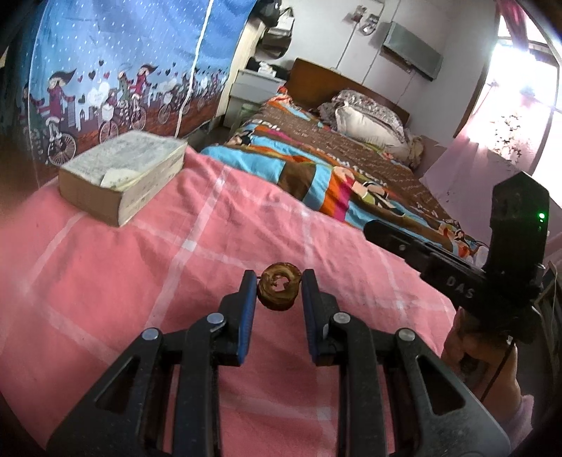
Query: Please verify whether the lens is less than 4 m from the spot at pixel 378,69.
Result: yes
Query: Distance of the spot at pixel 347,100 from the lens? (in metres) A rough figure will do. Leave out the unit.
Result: 1.6
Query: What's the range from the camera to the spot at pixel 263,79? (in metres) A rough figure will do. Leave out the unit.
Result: 1.6
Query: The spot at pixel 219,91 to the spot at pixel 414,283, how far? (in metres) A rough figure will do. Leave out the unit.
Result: 1.6
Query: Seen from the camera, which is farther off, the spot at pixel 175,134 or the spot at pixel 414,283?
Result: spot at pixel 175,134
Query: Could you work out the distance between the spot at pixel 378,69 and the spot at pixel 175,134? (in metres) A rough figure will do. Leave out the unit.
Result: 2.2
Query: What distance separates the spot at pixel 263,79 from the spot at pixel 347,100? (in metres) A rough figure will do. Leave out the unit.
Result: 0.8
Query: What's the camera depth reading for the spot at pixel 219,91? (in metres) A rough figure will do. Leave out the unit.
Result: 1.3
